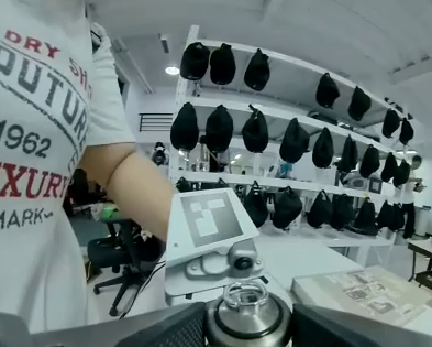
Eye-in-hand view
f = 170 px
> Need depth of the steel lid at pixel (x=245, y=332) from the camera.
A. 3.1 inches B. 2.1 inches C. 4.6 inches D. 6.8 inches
B
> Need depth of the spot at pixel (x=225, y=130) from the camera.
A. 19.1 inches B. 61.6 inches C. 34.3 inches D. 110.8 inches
C
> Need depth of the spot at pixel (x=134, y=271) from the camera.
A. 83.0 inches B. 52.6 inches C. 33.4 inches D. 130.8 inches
B
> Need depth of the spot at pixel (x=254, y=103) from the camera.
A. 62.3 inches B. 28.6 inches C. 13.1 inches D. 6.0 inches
A
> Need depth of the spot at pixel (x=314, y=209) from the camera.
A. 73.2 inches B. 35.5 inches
B
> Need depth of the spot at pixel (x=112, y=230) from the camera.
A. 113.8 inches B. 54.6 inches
B
